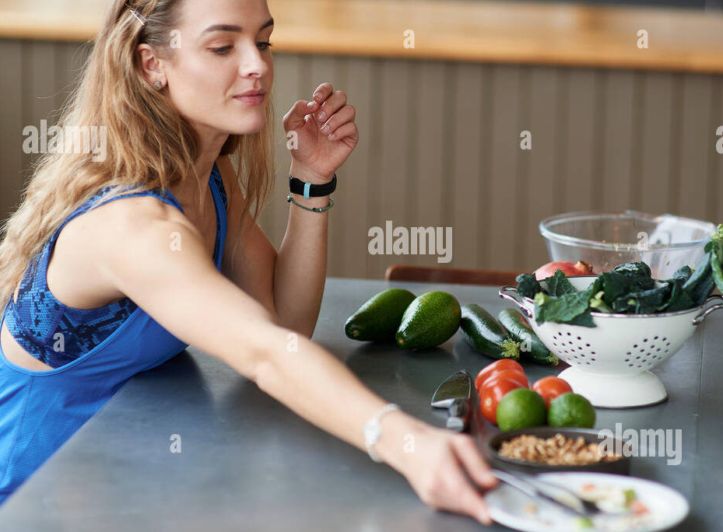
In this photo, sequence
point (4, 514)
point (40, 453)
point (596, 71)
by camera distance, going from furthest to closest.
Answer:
1. point (596, 71)
2. point (40, 453)
3. point (4, 514)

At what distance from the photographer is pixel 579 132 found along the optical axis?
3132 mm

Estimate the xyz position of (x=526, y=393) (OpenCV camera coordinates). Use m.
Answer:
(0.19, 0.15, 1.28)

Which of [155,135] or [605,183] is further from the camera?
[605,183]

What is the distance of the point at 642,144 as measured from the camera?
122 inches

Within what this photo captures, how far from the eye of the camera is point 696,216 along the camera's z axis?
123 inches

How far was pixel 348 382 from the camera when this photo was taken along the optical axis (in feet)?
4.05

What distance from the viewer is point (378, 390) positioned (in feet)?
4.98

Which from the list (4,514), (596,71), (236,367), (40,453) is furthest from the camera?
(596,71)

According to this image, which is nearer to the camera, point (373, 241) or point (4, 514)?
point (4, 514)

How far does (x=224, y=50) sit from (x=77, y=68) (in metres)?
1.83

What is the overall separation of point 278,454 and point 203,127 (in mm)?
599

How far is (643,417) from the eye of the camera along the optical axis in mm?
1394

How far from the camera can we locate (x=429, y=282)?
2256mm

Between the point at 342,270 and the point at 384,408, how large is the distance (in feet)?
6.95

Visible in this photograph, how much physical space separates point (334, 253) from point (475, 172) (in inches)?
19.2

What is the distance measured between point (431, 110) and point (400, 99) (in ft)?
0.31

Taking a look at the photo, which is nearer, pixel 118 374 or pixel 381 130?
pixel 118 374

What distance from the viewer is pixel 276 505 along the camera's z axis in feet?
3.73

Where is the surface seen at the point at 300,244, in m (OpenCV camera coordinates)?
(-0.10, -0.04, 1.90)

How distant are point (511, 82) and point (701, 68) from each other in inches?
20.8

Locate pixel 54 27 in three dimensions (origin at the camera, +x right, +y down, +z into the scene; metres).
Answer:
(-0.88, -0.69, 3.22)

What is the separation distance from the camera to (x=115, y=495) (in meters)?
1.16
